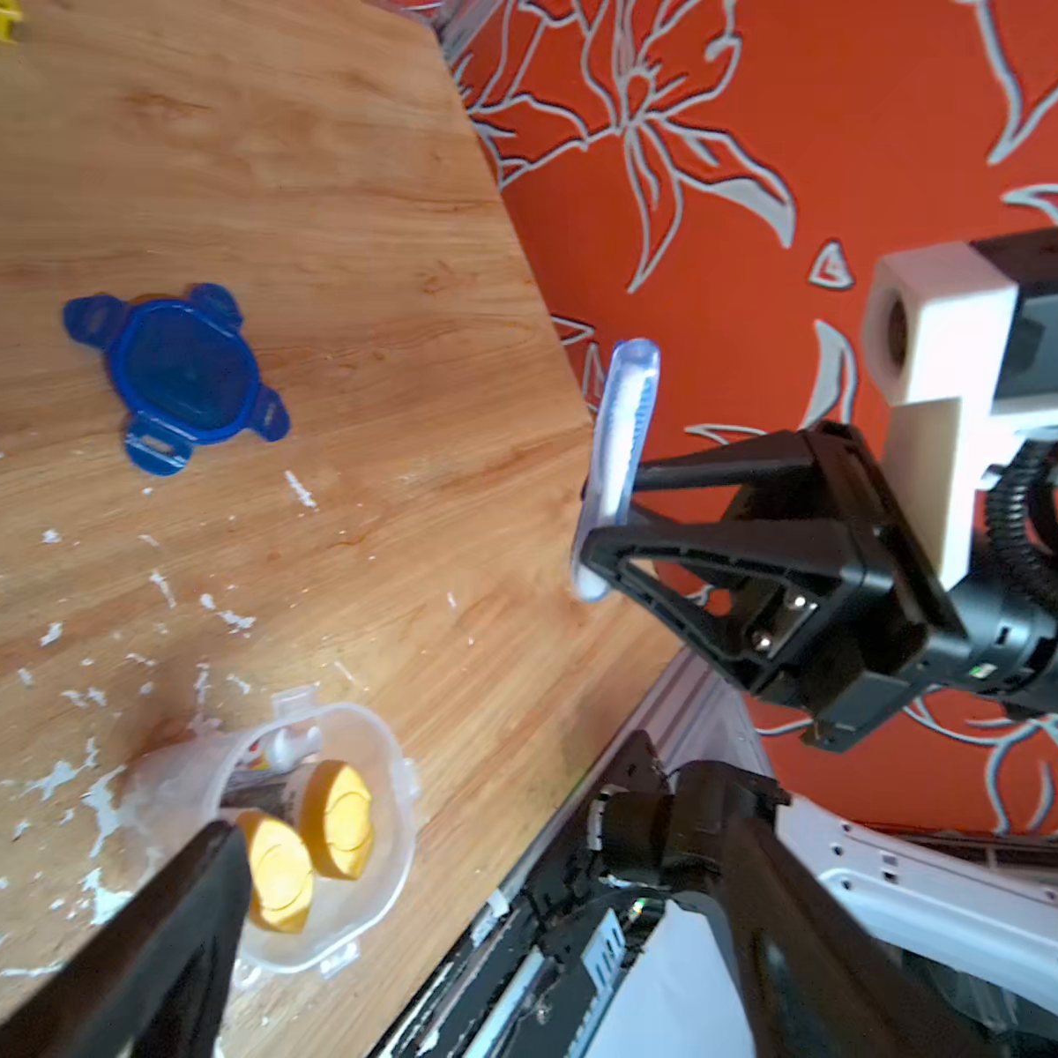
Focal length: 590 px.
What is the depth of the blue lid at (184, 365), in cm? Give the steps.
Actual size ≈ 8.3 cm
Opposite edges: (120, 396), (242, 338)
Size in pixels = √((242 - 120)² + (396 - 338)²) = 135 px
Depth = focal length · actual size / size in pixels = 590 · 8.3 / 135 = 36.3 cm
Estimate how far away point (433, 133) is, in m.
0.614
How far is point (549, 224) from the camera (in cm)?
72.7
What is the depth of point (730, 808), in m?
0.425
